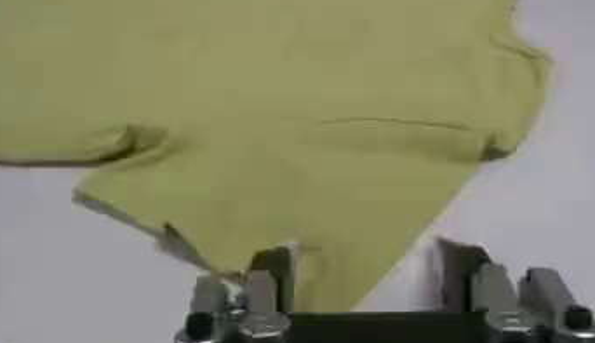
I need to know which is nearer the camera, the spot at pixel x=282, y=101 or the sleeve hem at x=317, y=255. the sleeve hem at x=317, y=255
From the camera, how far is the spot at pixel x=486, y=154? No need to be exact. 297 mm
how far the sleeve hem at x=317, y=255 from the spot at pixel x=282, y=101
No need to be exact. 137 mm
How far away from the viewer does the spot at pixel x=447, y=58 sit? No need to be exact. 386 mm
